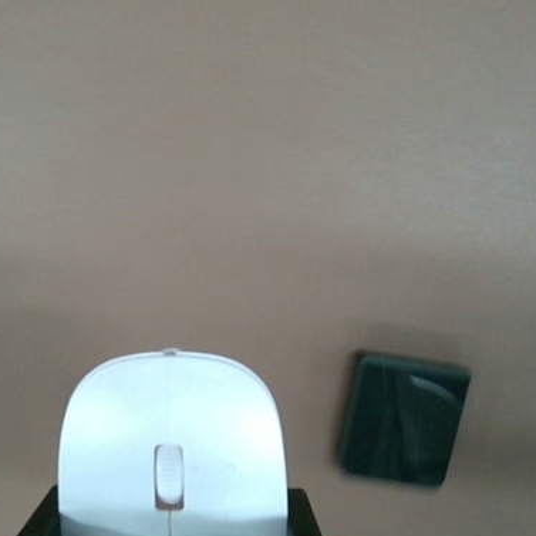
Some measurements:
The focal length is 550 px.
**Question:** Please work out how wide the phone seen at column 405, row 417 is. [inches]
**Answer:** approximately 3.0 inches

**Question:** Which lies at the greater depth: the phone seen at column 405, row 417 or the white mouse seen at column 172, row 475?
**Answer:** the phone

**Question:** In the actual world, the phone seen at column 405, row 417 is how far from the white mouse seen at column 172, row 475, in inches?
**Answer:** approximately 10.0 inches

